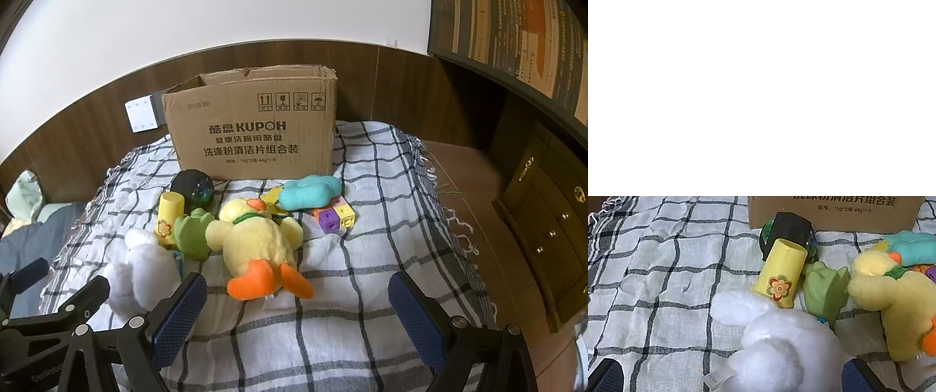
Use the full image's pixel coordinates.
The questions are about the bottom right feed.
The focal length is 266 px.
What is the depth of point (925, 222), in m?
0.325
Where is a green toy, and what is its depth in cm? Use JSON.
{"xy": [826, 290], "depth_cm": 20.4}
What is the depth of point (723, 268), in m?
0.281
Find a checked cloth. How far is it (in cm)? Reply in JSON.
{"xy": [658, 294], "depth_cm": 26.6}
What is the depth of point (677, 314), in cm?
24.9
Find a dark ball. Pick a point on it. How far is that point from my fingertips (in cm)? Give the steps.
Where the fingertips would meet: at (731, 354), depth ≈ 13.1 cm
Dark ball: at (789, 227), depth ≈ 24.8 cm
Ahead = object depth − fingertip depth = 24.8 − 13.1 = 11.7 cm
Right of the fingertips ≈ 5.5 cm
Down from the fingertips ≈ -9.0 cm
Total distance = √(ahead² + right² + down²) = √(11.7² + 5.5² + (-9.0)²) = 15.8 cm
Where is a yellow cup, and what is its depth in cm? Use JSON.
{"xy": [780, 273], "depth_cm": 22.3}
